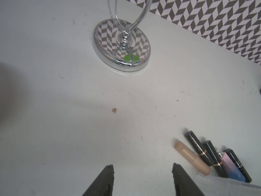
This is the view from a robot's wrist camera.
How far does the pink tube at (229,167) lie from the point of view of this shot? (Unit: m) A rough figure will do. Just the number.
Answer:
0.23
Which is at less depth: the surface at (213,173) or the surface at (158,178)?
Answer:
surface at (158,178)
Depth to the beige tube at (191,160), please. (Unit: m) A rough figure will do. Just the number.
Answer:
0.22
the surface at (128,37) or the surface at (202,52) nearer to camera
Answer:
surface at (128,37)
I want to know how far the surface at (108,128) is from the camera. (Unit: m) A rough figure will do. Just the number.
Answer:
0.22
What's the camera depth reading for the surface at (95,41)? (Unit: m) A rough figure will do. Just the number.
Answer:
0.30
